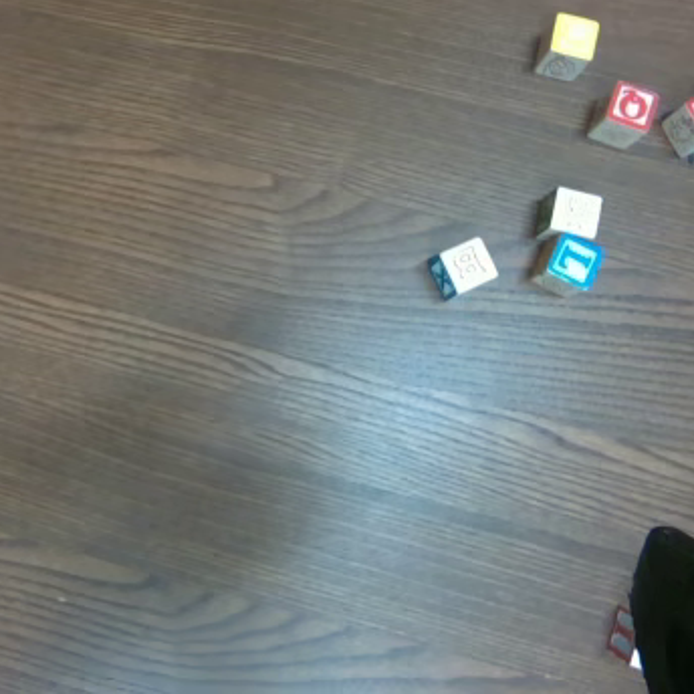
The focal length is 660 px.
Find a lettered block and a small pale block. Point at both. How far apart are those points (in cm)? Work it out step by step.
Lettered block: at (567, 49), depth ≈ 44.9 cm
Small pale block: at (465, 269), depth ≈ 42.7 cm
Offset across the image ≈ 17.3 cm
Depth offset = 44.9 − 42.7 = 2.2 cm
Straight-line distance = √(offset across the image² + depth offset²) = √(17.3² + 2.2²) = 17.4 cm
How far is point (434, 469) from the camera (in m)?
0.440
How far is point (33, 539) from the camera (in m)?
0.432
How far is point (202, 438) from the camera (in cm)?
44.2
